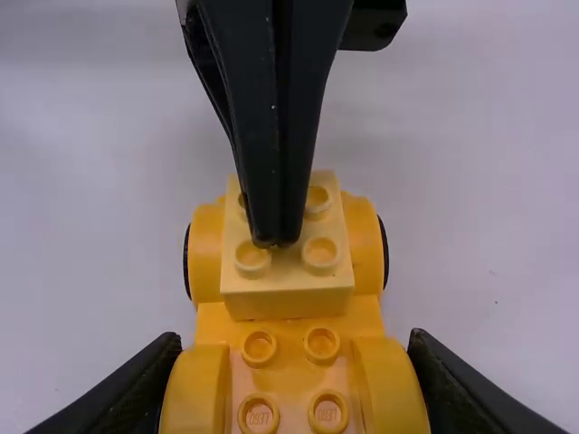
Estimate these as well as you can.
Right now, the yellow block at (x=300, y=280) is 0.02 meters from the gripper tips.
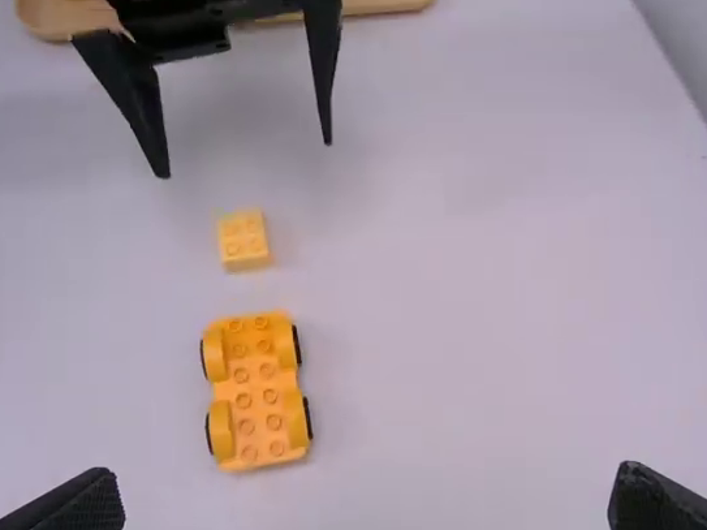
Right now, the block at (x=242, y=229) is 0.29 meters from the gripper tips.
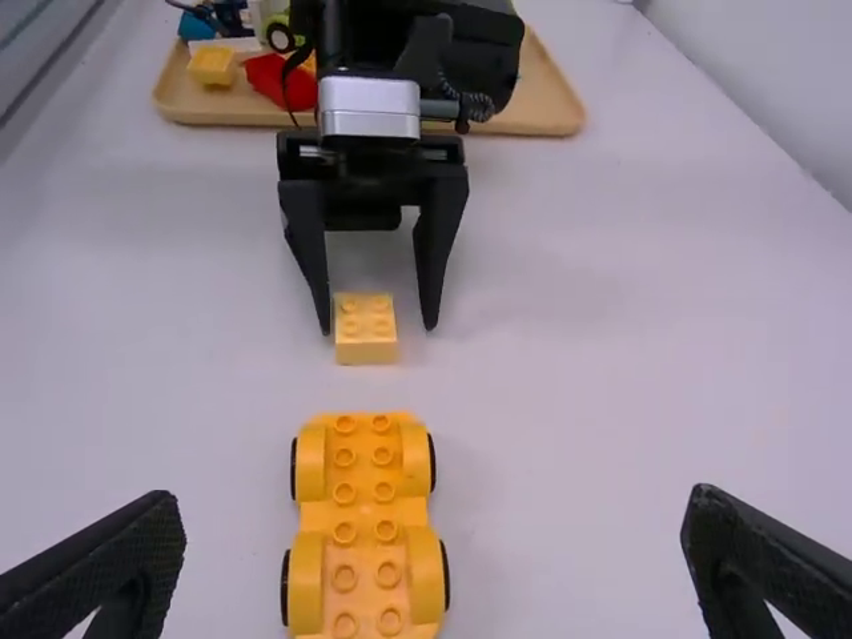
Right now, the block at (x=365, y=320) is 0.19 meters from the gripper tips.
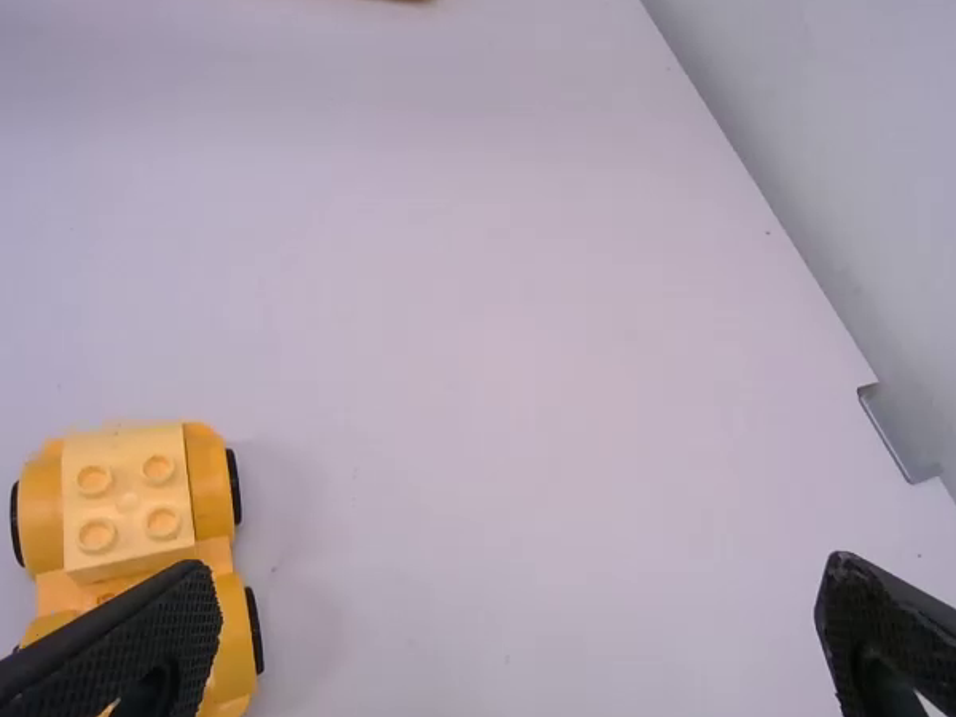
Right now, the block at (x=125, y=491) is 0.14 meters from the gripper tips.
